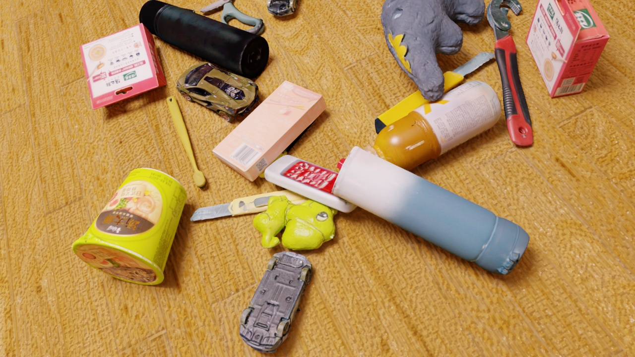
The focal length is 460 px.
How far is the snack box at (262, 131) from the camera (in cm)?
65.1
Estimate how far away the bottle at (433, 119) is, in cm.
58.7
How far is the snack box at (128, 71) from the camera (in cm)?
75.2
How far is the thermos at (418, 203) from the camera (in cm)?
51.9
